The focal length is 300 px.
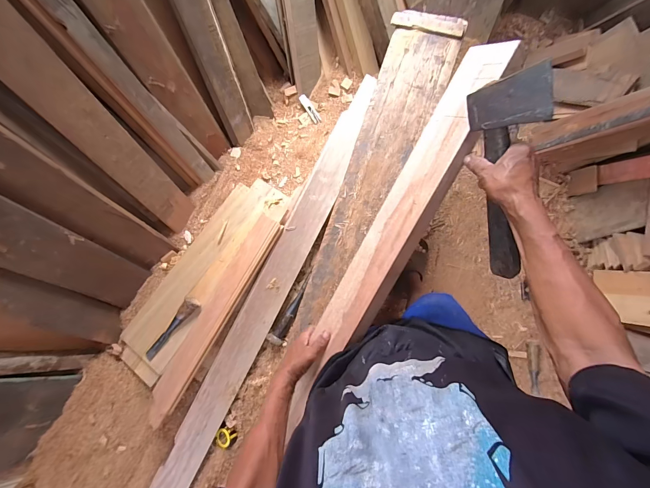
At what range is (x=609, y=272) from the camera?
1187 mm

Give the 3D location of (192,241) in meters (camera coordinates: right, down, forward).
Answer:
(-0.449, -0.008, 1.003)

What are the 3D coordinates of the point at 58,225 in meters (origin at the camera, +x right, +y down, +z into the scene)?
(-0.645, -0.046, 0.718)

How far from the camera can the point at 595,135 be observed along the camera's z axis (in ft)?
3.259

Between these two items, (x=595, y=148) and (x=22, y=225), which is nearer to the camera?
(x=22, y=225)

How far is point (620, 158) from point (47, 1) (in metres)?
1.743

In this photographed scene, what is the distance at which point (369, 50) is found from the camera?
120.6 centimetres

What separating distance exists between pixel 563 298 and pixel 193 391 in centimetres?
96.4

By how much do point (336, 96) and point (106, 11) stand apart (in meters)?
0.782

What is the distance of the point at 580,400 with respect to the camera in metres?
0.291

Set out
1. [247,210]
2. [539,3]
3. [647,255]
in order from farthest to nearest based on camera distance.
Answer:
[539,3], [647,255], [247,210]

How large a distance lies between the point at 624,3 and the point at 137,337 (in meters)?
2.249

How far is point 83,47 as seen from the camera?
625mm

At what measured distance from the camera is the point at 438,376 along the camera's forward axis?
356 millimetres

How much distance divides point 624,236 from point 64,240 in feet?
6.081

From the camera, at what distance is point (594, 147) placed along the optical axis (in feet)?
3.680

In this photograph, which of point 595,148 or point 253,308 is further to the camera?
point 595,148

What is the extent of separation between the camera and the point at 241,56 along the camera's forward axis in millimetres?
968

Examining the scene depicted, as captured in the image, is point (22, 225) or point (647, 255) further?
point (647, 255)

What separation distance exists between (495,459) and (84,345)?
3.571 feet

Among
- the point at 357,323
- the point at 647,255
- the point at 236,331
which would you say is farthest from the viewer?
the point at 647,255

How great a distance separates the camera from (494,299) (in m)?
1.240

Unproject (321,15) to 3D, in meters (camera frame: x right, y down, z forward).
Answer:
(-0.014, -0.839, 1.092)
